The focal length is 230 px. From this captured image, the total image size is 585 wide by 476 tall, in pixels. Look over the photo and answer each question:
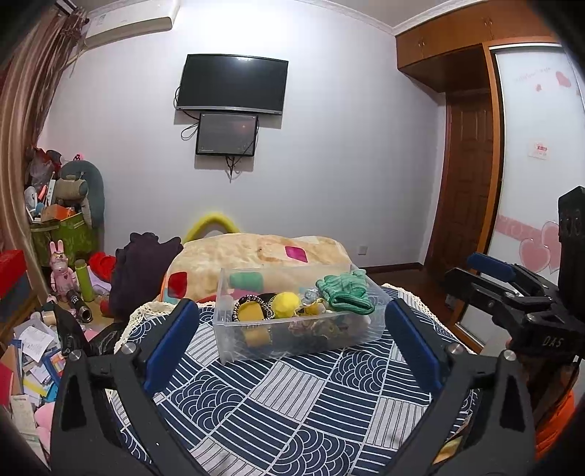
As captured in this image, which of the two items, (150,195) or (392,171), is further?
(392,171)

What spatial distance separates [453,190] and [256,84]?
2.03m

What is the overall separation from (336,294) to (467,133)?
234.1 centimetres

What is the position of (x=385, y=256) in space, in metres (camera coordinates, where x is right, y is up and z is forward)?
(0.934, -0.202, 2.145)

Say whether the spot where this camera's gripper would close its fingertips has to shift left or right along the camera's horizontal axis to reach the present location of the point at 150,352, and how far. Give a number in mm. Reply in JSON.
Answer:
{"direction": "left", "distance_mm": 54}

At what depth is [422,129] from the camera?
1812mm

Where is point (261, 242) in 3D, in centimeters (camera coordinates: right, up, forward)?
(-12.6, -2.1, 88.7)

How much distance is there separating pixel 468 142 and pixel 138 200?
2888mm

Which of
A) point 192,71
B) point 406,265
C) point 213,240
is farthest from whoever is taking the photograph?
point 406,265

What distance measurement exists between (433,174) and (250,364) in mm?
2489

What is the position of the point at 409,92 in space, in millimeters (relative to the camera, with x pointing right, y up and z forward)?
(1136, 1413, 1648)

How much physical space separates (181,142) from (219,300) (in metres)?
1.41

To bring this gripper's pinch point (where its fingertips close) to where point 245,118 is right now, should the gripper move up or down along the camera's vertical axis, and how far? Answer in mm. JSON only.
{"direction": "up", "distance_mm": 812}

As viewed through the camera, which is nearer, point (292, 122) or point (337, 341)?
point (337, 341)

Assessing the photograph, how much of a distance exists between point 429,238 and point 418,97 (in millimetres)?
1525

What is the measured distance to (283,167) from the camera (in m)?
1.57

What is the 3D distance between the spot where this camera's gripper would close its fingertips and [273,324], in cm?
14.8

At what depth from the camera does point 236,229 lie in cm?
160.5

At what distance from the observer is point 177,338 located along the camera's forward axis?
83 millimetres

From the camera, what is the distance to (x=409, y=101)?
1.68 meters

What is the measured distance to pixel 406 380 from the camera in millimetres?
233

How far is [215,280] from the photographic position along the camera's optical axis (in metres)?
0.64

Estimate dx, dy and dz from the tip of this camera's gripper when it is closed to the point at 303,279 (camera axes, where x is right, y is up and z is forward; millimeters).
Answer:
(20, -49, 305)

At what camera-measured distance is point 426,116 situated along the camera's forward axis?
5.849 feet

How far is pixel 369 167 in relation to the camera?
176.8 centimetres

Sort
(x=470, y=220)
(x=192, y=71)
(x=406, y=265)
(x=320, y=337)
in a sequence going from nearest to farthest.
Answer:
(x=320, y=337) < (x=192, y=71) < (x=470, y=220) < (x=406, y=265)

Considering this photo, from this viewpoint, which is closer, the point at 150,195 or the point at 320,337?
the point at 320,337
